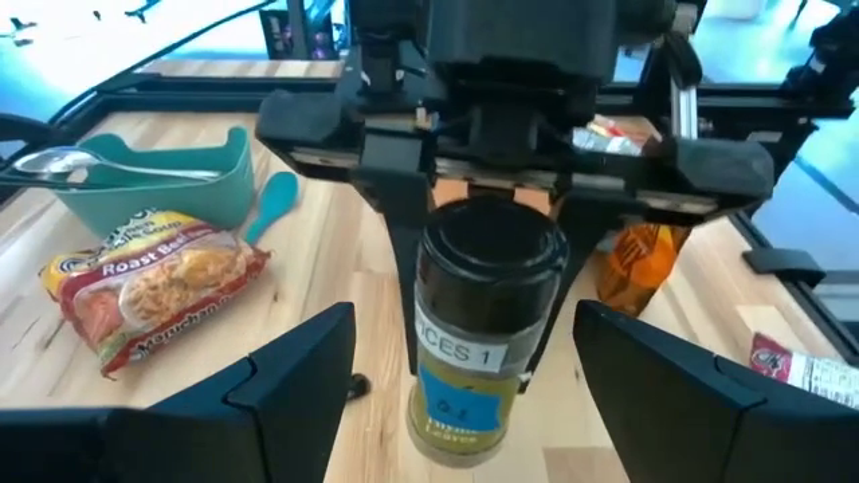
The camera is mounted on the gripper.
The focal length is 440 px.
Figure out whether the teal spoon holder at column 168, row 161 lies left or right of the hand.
Left.
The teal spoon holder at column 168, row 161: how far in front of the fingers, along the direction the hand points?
Around 34 cm forward.
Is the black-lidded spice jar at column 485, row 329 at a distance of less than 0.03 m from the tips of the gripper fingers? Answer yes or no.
yes
